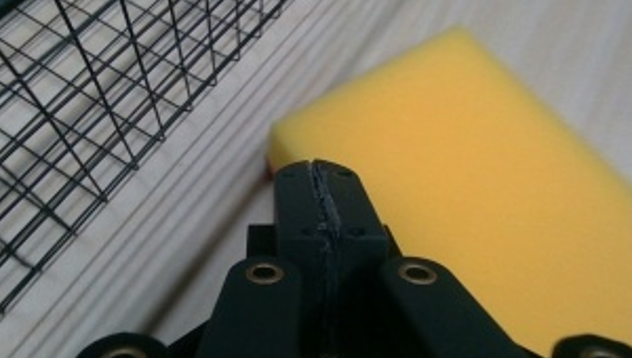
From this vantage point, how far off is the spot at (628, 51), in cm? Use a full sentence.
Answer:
The spot at (628, 51) has a depth from the camera of 18.9 cm.
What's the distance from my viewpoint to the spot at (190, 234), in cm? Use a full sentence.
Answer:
From where the picture was taken, the spot at (190, 234) is about 13.5 cm away.
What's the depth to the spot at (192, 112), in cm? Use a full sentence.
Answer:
From the lens, the spot at (192, 112) is about 15.2 cm away.
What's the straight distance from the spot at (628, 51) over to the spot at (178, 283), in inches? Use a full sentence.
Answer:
The distance from the spot at (628, 51) to the spot at (178, 283) is 7.5 in.
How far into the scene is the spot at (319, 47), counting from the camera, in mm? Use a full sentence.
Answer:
From the lens, the spot at (319, 47) is about 171 mm away.
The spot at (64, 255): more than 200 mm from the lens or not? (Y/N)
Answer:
N
